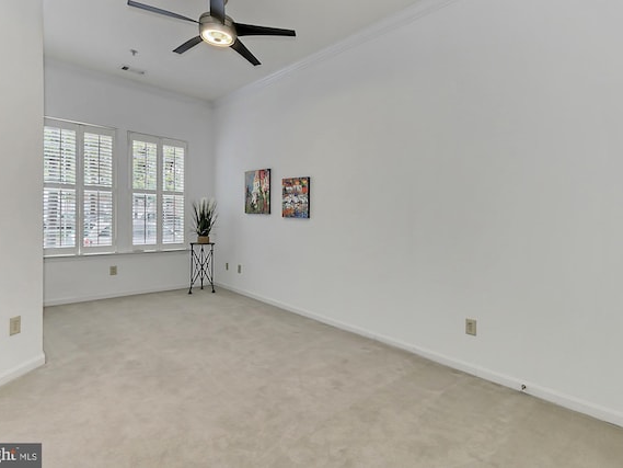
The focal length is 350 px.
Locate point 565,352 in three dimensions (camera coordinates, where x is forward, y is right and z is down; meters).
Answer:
(2.21, 1.62, 0.76)

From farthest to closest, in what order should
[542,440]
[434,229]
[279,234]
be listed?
[279,234] → [434,229] → [542,440]

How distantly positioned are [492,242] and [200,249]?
4.49 metres

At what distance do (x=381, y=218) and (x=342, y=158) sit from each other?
0.82 metres

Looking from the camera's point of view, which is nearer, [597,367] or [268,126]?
[597,367]

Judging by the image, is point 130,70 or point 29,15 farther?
point 130,70

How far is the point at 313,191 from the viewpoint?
4.00 meters

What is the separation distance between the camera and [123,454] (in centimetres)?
169

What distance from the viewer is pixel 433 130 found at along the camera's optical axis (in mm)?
2866

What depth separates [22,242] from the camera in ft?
8.22

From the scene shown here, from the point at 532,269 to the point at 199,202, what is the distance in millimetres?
4716

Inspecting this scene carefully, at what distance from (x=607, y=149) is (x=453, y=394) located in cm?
178

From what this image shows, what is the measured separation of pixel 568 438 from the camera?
1.86 meters

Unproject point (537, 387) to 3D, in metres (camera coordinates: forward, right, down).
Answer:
(2.32, 1.51, 1.02)

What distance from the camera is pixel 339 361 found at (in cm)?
285

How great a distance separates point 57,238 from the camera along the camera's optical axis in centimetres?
445

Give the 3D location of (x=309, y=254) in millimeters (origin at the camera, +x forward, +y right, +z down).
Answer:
(4067, -23, 242)

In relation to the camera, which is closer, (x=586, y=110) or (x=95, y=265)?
(x=586, y=110)

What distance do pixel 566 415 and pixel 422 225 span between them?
158cm

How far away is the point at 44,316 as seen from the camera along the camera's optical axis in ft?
13.0

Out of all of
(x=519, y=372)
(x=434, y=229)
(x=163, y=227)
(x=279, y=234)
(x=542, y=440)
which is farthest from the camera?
(x=163, y=227)

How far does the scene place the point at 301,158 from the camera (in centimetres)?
415

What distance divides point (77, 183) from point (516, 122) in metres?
4.94
